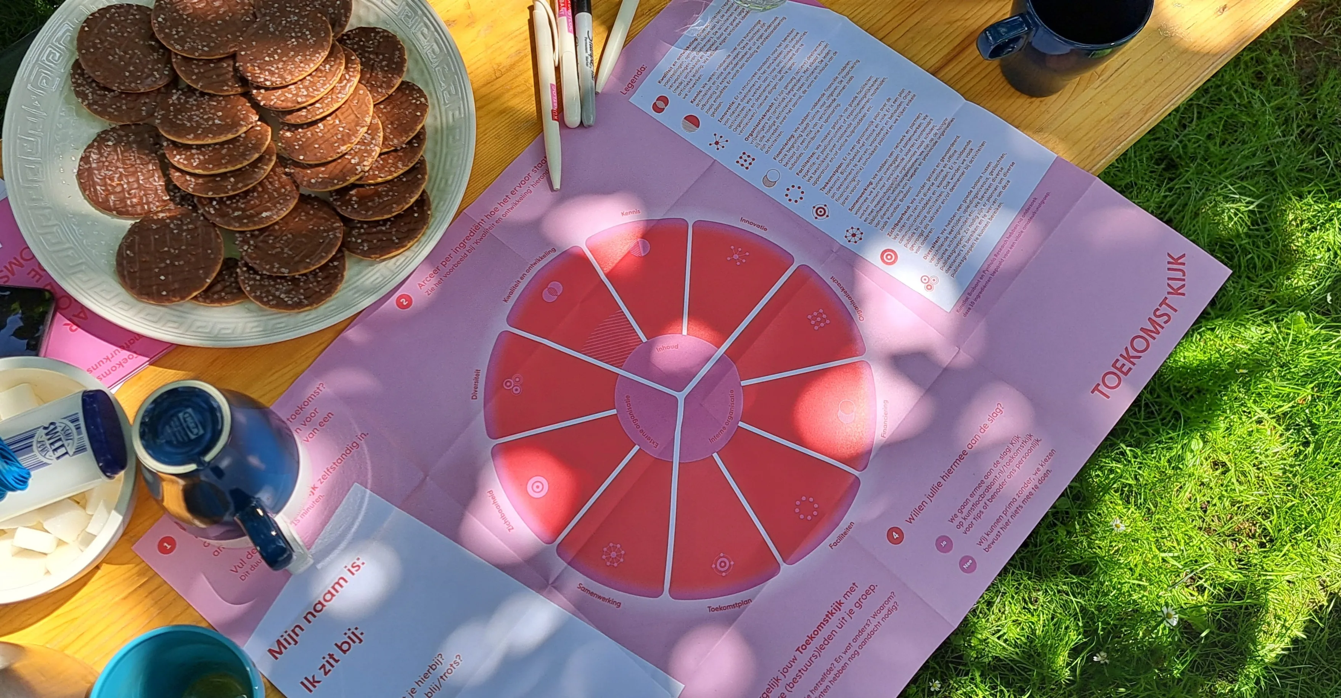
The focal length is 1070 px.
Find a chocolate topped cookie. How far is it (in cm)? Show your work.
Position in the image: (169, 256)
Endpoints: (117, 276), (221, 236)
Size in the image = sqrt((221 - 117)**2 + (276 - 236)**2) = 111 px
Actual size ~ 6.3 cm
Distance = focal length * actual size / size in the image = 1070 * 6.3 / 111 = 60.7 cm
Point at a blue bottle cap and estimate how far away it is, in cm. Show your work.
Position in the image: (105, 432)
Endpoints: (93, 390), (116, 476)
Size in the image = sqrt((116 - 93)**2 + (476 - 390)**2) = 89 px
Actual size ~ 4.6 cm
Distance = focal length * actual size / size in the image = 1070 * 4.6 / 89 = 55.3 cm
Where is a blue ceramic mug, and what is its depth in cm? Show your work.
Position in the image: (220, 466)
Endpoints: (155, 391), (303, 559)
Size in the image = sqrt((303 - 155)**2 + (559 - 391)**2) = 224 px
Actual size ~ 11.2 cm
Distance = focal length * actual size / size in the image = 1070 * 11.2 / 224 = 53.5 cm
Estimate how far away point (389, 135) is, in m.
0.620
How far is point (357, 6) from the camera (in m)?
0.638
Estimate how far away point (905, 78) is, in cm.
69.0
